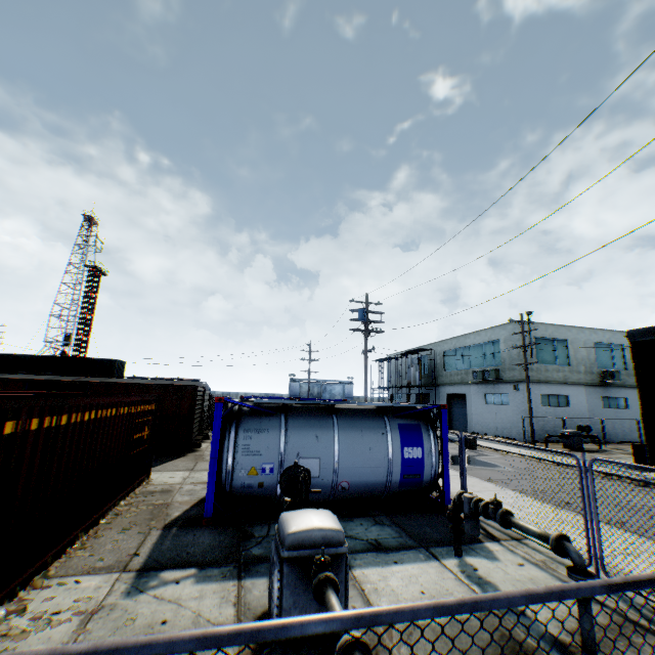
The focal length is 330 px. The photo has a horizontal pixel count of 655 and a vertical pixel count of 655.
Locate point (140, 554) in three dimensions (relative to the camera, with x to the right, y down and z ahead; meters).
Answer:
(-3.65, 4.43, 6.40)

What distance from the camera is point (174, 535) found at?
7273 millimetres

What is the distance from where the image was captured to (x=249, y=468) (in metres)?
8.53

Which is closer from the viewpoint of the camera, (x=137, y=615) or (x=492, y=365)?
(x=137, y=615)

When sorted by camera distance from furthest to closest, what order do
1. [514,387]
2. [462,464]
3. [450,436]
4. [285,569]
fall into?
[450,436], [514,387], [462,464], [285,569]

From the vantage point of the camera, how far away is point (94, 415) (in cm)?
714

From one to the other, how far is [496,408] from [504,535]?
24.2 meters

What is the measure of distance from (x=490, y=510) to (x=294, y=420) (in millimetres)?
5171

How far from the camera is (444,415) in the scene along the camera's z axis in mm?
10141

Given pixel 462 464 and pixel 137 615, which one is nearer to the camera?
pixel 137 615

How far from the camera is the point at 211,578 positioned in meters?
5.64

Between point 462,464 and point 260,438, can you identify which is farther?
point 462,464

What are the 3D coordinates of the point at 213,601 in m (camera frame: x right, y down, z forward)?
(-1.75, 4.20, 5.03)

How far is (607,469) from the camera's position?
16625mm

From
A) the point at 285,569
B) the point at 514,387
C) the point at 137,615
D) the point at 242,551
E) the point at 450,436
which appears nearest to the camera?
the point at 285,569

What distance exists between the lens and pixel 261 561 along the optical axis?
247 inches

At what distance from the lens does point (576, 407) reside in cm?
2780

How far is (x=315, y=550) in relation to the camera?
4.39m

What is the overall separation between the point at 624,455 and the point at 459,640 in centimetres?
2479

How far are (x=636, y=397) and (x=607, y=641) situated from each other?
115 ft

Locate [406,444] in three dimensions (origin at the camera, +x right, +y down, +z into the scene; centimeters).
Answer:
(235, 347, 970)

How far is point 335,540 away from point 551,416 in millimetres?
29331

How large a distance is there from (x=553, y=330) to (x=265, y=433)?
29.2 meters
